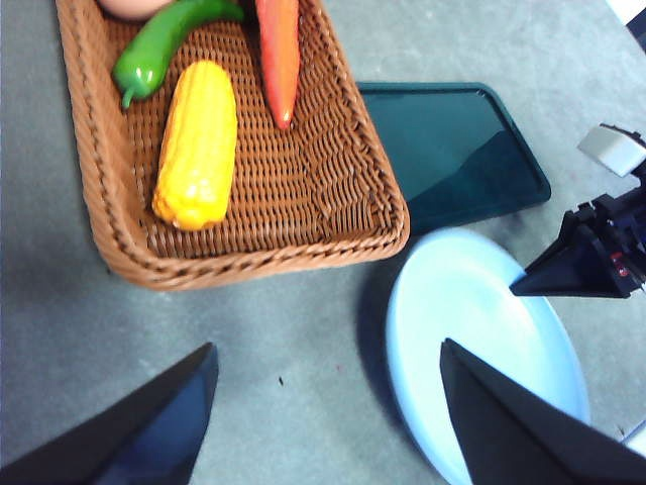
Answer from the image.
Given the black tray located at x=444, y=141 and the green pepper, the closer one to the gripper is the green pepper.
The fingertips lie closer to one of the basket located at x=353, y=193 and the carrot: the basket.
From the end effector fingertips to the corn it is 20.2 centimetres.
